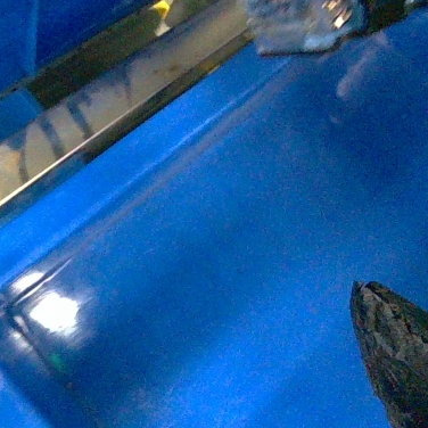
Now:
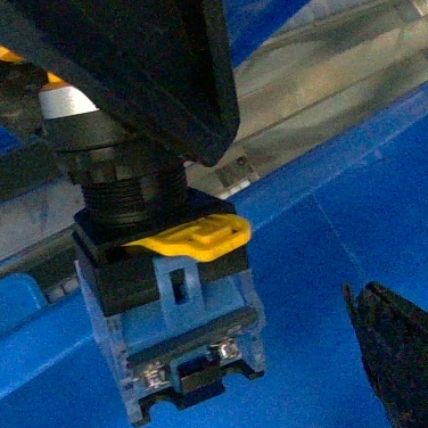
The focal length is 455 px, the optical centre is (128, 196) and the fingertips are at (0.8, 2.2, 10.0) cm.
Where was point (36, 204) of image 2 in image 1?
[119, 81]
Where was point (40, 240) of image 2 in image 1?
[130, 111]
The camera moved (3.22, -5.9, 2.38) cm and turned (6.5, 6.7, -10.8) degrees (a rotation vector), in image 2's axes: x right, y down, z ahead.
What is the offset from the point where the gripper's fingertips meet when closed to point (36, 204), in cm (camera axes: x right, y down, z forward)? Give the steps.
Match in image 1: (119, 81)
Lens distortion: small
Corrected for the turn = (119, 81) rotated by (-6.5, -6.7, 10.8) degrees = (83, 129)
Disparity in y = 129 - 204 = -75 px
Pixels from centre = 129 - 196 = -67 px
Depth = (focal length · move down - pixels from centre · move ahead) / disparity = (455 · (-5.9) - (-67) · 2.38) / (-75) = (-2684.5 - (-159.46)) / (-75) = -2525.04 / (-75) = 33.7 cm
Right of the camera = (x - centre x) · depth / focal length = (36 - 128) · 33.7 / 455 = -6.8 cm
Down from the camera = (y - centre y) · depth / focal length = (204 - 196) · 33.7 / 455 = 0.6 cm
Offset = (right, down, depth) - fingertips = (-6.8, 0.6, 33.7) - (0.8, 2.2, 10.0) = (-7.6, -1.6, 23.7) cm
If I closed now, would that point be between the fingertips? no
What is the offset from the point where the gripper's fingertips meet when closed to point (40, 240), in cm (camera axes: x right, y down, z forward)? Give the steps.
Match in image 1: (130, 111)
Lens distortion: small
Corrected for the turn = (130, 111) rotated by (-6.5, -6.7, 10.8) degrees = (88, 160)
Disparity in y = 160 - 240 = -80 px
Pixels from centre = 160 - 196 = -36 px
Depth = (focal length · move down - pixels from centre · move ahead) / disparity = (455 · (-5.9) - (-36) · 2.38) / (-80) = (-2684.5 - (-85.68)) / (-80) = -2598.82 / (-80) = 32.5 cm
Right of the camera = (x - centre x) · depth / focal length = (40 - 128) · 32.5 / 455 = -6.3 cm
Down from the camera = (y - centre y) · depth / focal length = (240 - 196) · 32.5 / 455 = 3.1 cm
Offset = (right, down, depth) - fingertips = (-6.3, 3.1, 32.5) - (0.8, 2.2, 10.0) = (-7.1, 0.9, 22.5) cm
If I closed now, would that point be between the fingertips? no
